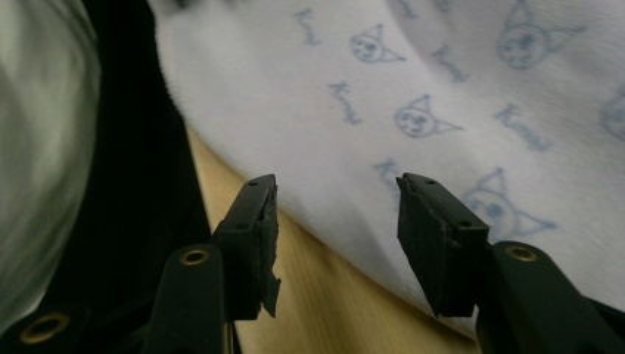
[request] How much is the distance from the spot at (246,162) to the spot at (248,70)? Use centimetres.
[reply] The distance is about 5.5 cm.
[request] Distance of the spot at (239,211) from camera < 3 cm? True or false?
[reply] false
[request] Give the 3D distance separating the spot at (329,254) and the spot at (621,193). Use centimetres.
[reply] My estimate is 13.6 cm.
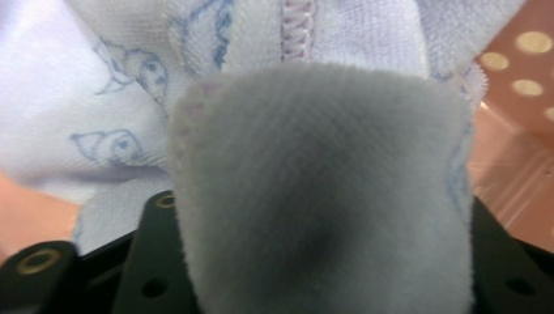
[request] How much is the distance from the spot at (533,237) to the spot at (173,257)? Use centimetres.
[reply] The distance is about 15.1 cm.
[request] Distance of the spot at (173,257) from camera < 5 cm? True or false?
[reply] false
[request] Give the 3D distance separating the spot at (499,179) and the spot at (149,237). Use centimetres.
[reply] My estimate is 14.4 cm.
